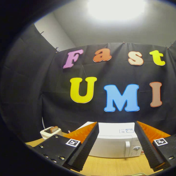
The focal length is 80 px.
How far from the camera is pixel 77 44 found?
227.8cm

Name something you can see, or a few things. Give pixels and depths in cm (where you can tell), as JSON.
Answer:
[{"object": "wooden table", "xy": [110, 166]}, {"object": "white microwave", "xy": [115, 144], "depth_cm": 30.3}, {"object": "thin white cable", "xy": [43, 123]}, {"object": "round knob", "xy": [137, 148], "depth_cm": 24.0}, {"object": "small white container", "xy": [50, 132]}, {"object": "vertical handle", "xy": [127, 149], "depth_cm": 26.2}]

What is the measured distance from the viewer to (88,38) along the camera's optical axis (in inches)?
78.68

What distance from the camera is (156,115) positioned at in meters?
0.53

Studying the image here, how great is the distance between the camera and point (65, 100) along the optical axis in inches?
33.53

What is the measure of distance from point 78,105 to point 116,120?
1.307ft

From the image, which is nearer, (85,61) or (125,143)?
(125,143)

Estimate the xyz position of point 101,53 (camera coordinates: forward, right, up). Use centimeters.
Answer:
(90.2, 13.1, 48.9)

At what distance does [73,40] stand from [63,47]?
59.0 cm

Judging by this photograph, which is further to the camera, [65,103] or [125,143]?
[65,103]

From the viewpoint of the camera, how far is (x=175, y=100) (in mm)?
435

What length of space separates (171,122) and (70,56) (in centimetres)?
155.3

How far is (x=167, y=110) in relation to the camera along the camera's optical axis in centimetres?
47.4

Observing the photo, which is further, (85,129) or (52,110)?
(52,110)

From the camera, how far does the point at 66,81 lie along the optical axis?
3.006ft

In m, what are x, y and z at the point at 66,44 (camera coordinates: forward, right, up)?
(1.936, -0.739, 1.364)

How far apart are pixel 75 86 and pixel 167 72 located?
1.05m

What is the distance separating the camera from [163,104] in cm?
51.0
